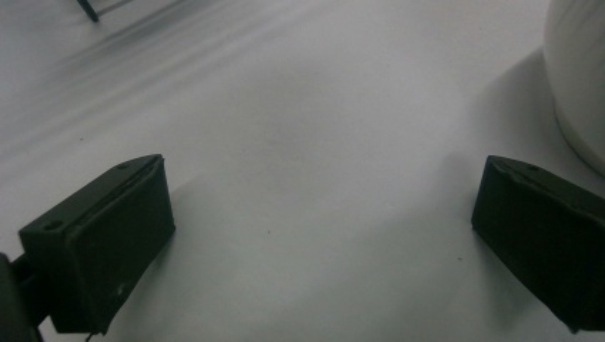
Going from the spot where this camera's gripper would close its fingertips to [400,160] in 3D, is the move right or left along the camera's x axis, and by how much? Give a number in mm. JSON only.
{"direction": "right", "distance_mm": 23}

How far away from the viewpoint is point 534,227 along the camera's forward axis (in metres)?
0.068

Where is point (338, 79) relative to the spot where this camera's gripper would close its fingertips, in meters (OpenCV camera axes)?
(0.004, -0.041, 0.004)

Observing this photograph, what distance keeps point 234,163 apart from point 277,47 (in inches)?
2.04

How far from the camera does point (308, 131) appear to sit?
0.107 metres

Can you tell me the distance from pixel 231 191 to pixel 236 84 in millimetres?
42

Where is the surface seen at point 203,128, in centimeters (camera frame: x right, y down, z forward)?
(-3.4, -1.4, 10.7)

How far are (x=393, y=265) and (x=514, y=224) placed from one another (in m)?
0.033

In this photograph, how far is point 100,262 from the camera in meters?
0.058

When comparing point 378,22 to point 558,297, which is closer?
point 558,297

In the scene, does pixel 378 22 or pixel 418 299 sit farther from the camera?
pixel 378 22

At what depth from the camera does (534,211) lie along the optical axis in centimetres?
6.7

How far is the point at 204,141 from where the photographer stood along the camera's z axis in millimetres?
105

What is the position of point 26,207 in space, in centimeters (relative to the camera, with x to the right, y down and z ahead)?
(-8.5, 1.2, 9.5)

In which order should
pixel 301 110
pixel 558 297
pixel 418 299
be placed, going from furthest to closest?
pixel 301 110 > pixel 418 299 > pixel 558 297

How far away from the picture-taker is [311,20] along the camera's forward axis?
0.128 m

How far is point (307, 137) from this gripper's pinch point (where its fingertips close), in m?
0.021

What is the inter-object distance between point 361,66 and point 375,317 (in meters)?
0.088

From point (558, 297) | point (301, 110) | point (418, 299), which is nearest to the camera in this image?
point (558, 297)

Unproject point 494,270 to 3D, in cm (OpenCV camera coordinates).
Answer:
(5.7, 2.9, 9.0)

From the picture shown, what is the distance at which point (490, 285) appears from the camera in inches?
3.48

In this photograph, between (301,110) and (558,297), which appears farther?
(301,110)

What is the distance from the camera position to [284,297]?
86 mm

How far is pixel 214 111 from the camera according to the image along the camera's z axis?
4.32 inches

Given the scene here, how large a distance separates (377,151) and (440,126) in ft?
0.084

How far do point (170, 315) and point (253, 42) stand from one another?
10.1 cm

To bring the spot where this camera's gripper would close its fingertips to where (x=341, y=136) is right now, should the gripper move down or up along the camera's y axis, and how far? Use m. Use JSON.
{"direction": "up", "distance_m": 0.019}
